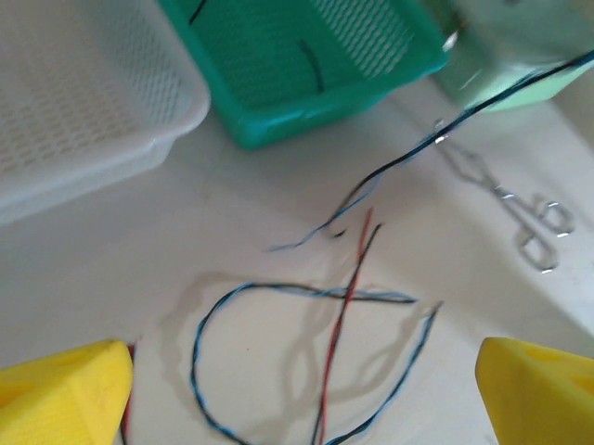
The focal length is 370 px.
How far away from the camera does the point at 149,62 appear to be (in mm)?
325

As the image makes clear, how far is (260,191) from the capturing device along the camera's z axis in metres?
0.386

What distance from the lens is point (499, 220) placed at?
0.451 meters

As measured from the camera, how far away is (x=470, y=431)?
0.345 meters

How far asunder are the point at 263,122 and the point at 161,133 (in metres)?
0.078

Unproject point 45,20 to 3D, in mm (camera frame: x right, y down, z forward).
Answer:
(-274, -219, 393)

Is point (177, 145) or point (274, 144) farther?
point (274, 144)

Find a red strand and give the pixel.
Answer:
(333, 343)

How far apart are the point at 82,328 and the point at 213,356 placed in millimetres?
110

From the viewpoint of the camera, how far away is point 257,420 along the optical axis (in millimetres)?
304

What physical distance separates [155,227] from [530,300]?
419mm

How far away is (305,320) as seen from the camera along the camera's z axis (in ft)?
1.136

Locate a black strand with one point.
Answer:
[408,158]

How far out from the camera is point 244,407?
0.306 meters

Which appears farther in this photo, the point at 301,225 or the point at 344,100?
the point at 301,225

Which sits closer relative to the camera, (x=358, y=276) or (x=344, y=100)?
(x=344, y=100)

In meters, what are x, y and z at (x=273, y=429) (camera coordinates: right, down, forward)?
(-0.020, 0.175, 0.305)

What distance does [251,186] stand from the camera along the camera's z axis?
1.263 feet

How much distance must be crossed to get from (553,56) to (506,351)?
1.736 feet
